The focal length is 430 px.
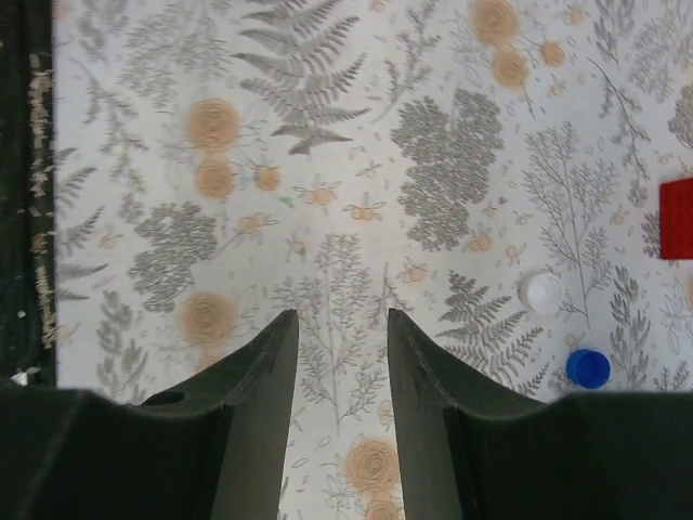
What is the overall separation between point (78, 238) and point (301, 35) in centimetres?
22.7

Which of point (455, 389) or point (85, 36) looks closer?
point (455, 389)

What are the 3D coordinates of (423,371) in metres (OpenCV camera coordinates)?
(0.016, 0.023, 0.090)

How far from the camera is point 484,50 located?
1.110 ft

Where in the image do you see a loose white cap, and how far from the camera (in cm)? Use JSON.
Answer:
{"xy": [540, 291], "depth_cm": 32.6}

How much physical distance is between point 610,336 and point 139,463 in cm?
38.9

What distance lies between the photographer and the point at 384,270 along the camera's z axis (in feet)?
1.086

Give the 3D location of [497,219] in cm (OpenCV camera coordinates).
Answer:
(12.0, -3.6, 33.9)

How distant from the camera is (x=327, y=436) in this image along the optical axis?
32.7 cm

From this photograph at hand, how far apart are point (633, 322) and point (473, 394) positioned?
13.76 inches

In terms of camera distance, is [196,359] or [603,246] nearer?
[196,359]

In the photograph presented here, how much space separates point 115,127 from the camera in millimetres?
313

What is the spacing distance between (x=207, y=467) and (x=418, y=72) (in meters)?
0.339

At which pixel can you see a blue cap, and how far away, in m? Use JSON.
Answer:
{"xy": [588, 368], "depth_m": 0.334}

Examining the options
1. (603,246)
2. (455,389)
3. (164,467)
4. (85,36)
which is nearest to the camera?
(164,467)

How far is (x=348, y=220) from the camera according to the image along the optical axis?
0.328 metres

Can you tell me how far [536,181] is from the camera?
0.342 m

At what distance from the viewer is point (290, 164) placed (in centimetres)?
32.5

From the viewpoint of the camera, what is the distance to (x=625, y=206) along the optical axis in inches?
13.74
